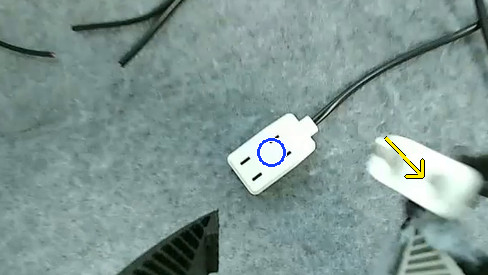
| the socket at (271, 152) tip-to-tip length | 6 cm |
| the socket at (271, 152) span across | 3 cm |
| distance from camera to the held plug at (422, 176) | 10 cm |
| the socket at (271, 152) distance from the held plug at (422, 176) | 13 cm |
